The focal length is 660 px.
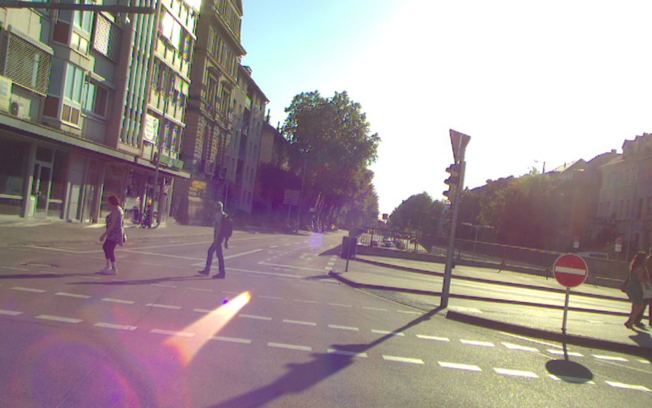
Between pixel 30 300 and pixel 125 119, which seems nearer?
pixel 30 300

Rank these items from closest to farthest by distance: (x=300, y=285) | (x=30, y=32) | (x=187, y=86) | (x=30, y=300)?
(x=30, y=300)
(x=300, y=285)
(x=30, y=32)
(x=187, y=86)

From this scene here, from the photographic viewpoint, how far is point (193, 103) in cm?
5033

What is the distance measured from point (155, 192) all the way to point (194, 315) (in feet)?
94.2

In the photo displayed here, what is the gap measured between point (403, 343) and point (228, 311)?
9.02 ft

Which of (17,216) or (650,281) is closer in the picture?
(650,281)

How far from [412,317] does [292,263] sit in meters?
12.4

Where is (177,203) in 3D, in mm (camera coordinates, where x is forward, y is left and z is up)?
(49097, 11128, 31)

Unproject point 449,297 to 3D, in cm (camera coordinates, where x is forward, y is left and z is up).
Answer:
(1480, -280, -204)

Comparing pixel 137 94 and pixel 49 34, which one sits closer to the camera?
pixel 49 34

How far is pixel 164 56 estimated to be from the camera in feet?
132

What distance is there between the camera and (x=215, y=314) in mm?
9703

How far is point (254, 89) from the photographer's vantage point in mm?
77621

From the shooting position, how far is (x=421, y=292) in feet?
58.5

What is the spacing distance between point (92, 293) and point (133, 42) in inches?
1040

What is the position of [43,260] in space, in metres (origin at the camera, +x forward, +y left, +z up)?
(14.80, 6.34, -1.22)

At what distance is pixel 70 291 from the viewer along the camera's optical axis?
10.3 metres

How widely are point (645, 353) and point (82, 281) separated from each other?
9.74m

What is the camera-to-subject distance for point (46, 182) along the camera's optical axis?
1255 inches

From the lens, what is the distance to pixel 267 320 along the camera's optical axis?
31.9 ft

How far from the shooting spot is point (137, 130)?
1421 inches

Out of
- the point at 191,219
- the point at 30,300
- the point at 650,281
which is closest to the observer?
the point at 30,300

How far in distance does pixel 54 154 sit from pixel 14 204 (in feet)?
9.52
